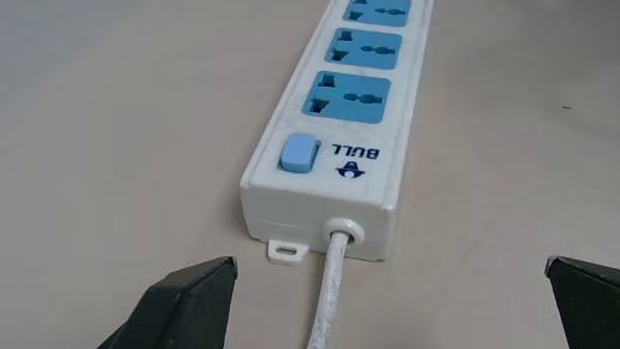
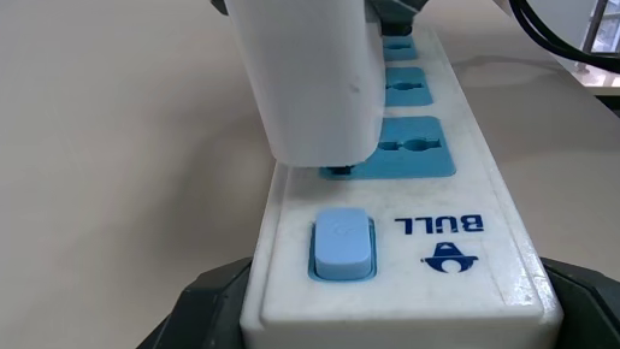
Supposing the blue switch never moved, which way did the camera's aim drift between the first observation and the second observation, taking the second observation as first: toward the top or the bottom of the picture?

the bottom

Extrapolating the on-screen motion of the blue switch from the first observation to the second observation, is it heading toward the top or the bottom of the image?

the bottom

